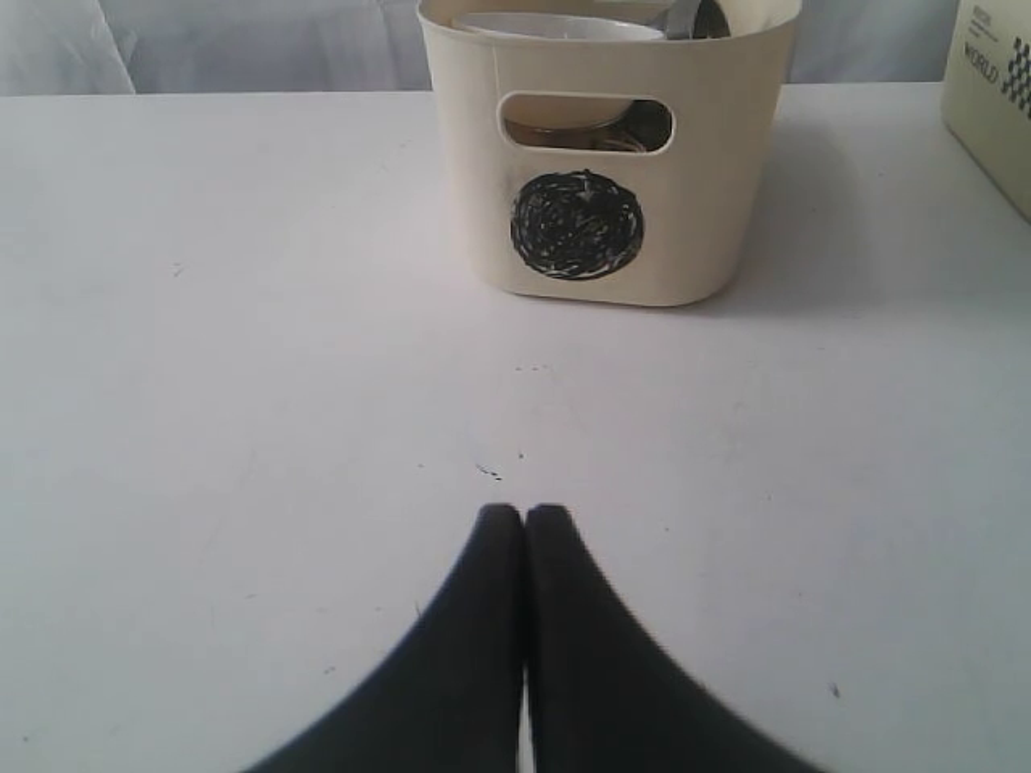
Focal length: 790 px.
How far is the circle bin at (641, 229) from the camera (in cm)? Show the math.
True size ≈ 15.2 cm
Edges: (445, 152), (764, 152)
Apparent size = 764 − 445 = 319 px
Depth = focal length × true size ÷ apparent size = 790 × 15.2 ÷ 319 = 37.6 cm
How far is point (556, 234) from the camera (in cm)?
39.7
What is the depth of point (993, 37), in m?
0.494
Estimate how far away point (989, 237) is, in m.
0.463
